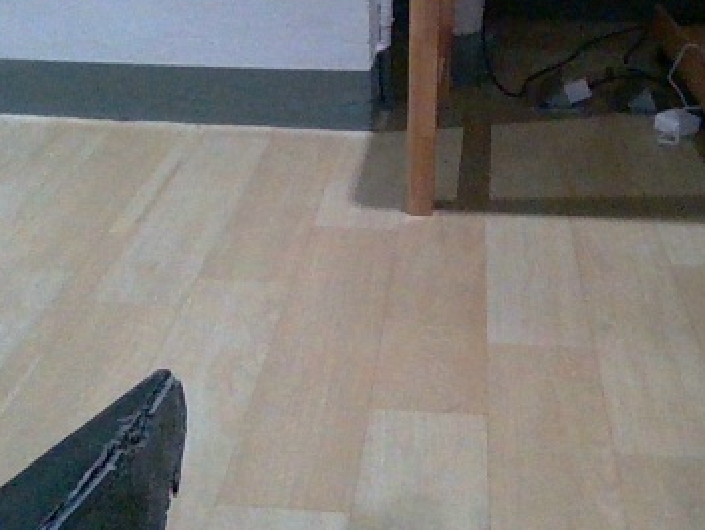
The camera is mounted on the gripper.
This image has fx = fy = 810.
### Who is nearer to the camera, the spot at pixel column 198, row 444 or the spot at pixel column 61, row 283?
Out of the spot at pixel column 198, row 444 and the spot at pixel column 61, row 283, closest to the camera is the spot at pixel column 198, row 444.

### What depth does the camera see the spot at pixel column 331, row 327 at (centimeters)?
The distance between the lens and the spot at pixel column 331, row 327 is 94.8 cm.

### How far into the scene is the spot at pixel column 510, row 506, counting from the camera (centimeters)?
Seen from the camera, the spot at pixel column 510, row 506 lies at a depth of 72.0 cm.

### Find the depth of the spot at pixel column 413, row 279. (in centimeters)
The spot at pixel column 413, row 279 sits 102.3 cm from the camera.

